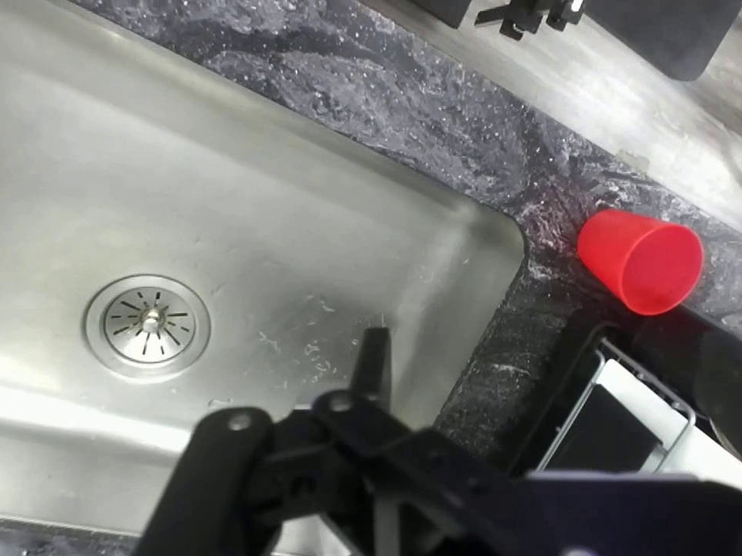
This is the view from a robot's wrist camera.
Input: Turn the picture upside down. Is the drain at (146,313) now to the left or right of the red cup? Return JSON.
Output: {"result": "right"}
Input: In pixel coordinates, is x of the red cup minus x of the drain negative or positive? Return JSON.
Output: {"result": "positive"}
